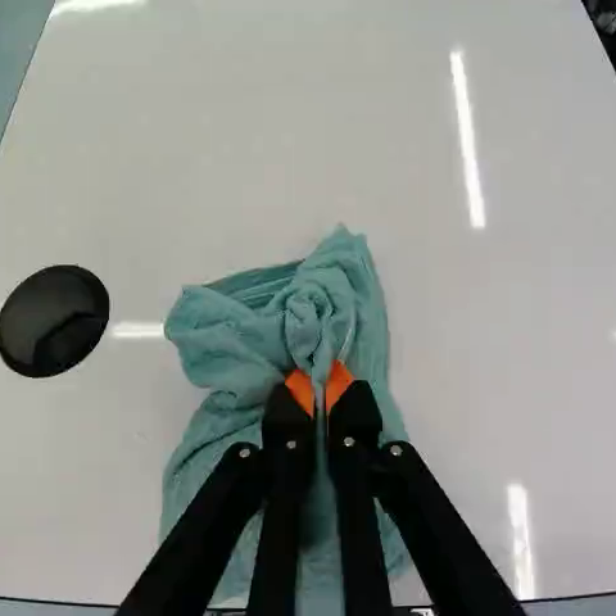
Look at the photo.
[request] In this picture, how far from the camera is the green towel at 231,348? Use a full sentence.
[reply] Seen from the camera, the green towel at 231,348 lies at a depth of 17.2 cm.
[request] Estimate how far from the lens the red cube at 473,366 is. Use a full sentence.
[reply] I don't see any red cube in this image.
[request] Where in the image do you see the round black disc, and how far from the camera (in cm)?
[reply] 53,321, 23.2 cm
